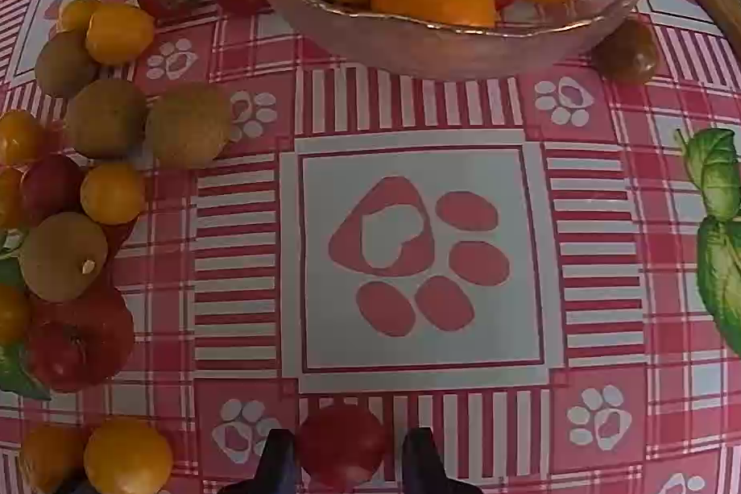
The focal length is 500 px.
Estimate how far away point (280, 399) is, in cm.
13.3
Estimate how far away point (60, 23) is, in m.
0.14
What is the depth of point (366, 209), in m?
0.14
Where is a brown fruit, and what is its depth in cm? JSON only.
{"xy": [625, 51], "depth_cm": 11.5}
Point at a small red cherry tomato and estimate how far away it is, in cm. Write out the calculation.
Pixel: (341, 446)
Endpoints: (308, 414), (373, 474)
Apparent span = √((373 − 308)² + (474 − 414)²) = 88 px
Real span ≈ 2.3 cm
Depth = focal length × real span ÷ apparent span = 500 × 2.3 ÷ 88 = 13.1 cm
